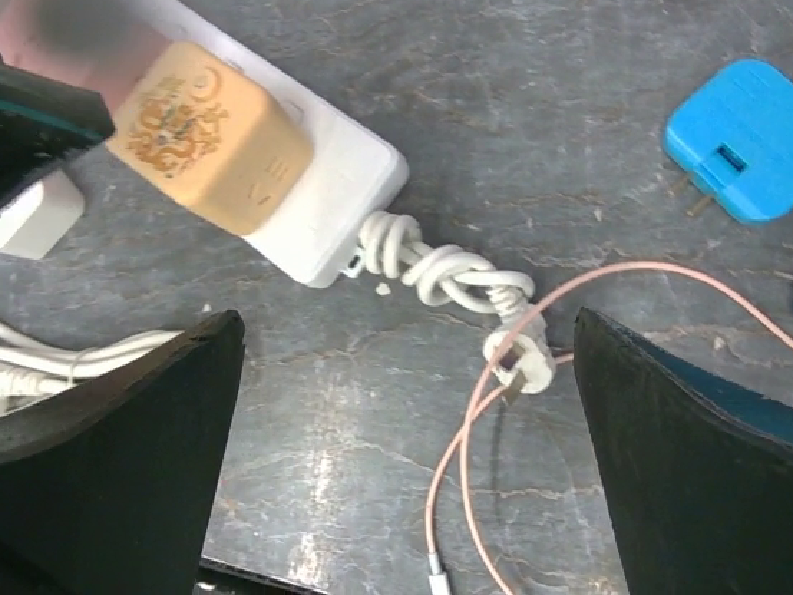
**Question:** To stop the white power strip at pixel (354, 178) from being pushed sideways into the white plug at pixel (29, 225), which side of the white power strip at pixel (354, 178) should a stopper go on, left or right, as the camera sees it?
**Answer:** Left

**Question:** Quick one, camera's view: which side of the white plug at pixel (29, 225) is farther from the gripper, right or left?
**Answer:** Left

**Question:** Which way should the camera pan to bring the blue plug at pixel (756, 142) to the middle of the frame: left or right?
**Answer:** Right

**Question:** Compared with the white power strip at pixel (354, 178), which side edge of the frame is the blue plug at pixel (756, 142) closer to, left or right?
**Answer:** Right

